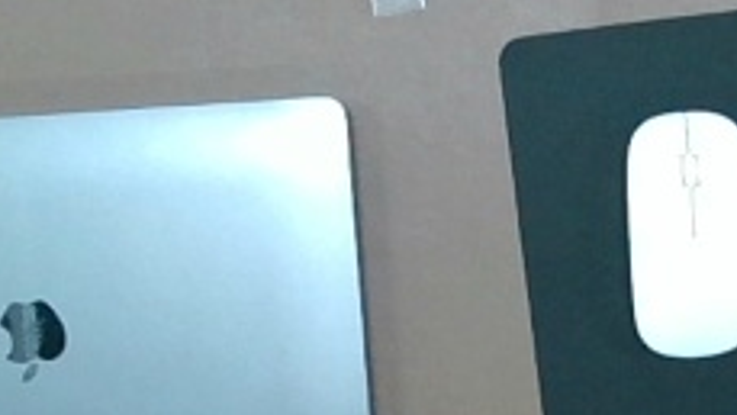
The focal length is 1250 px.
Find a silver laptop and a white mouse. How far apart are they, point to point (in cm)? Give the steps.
Silver laptop: at (40, 336), depth ≈ 58.3 cm
White mouse: at (693, 159), depth ≈ 58.1 cm
Difference in the image plane ≈ 31.6 cm
Depth difference = 58.3 − 58.1 = 0.2 cm
Total distance = √(difference in the image plane² + depth difference²) = √(31.6² + 0.2²) = 31.6 cm
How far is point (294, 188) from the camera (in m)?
0.574
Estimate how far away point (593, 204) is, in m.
0.585
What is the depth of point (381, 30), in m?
0.575
